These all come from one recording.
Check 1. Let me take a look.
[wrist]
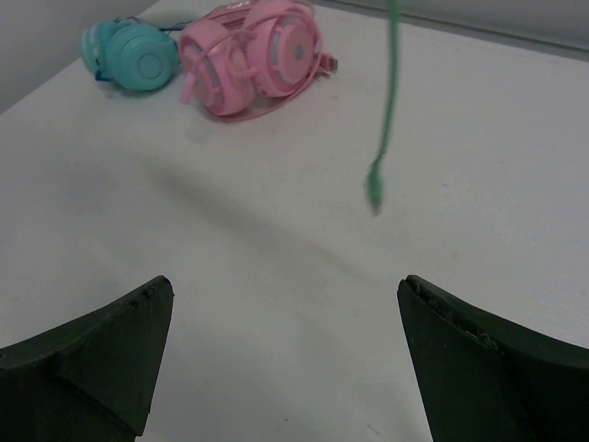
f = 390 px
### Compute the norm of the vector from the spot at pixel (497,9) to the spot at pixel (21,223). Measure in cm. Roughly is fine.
about 64 cm

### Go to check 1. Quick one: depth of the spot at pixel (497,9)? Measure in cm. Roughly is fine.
about 50 cm

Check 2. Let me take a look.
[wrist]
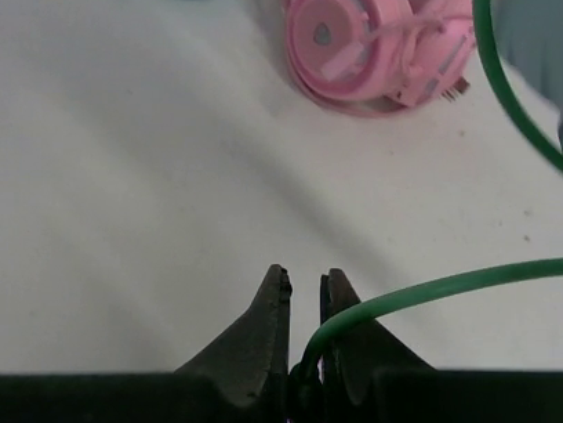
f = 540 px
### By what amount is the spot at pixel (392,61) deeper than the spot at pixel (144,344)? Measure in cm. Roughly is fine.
about 8 cm

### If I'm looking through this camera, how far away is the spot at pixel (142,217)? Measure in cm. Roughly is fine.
about 34 cm

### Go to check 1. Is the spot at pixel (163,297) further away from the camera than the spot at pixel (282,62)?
no

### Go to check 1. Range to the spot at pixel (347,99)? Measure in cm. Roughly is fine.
about 46 cm

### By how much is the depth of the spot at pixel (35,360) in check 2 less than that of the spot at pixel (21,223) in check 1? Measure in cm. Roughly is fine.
17 cm

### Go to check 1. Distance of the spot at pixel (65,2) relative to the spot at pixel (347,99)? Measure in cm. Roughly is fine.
about 59 cm

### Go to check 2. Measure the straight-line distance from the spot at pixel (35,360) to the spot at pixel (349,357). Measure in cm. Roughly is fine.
about 24 cm

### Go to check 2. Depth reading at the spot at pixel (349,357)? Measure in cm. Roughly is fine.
about 8 cm

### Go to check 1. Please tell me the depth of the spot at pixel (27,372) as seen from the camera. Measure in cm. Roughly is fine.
about 7 cm

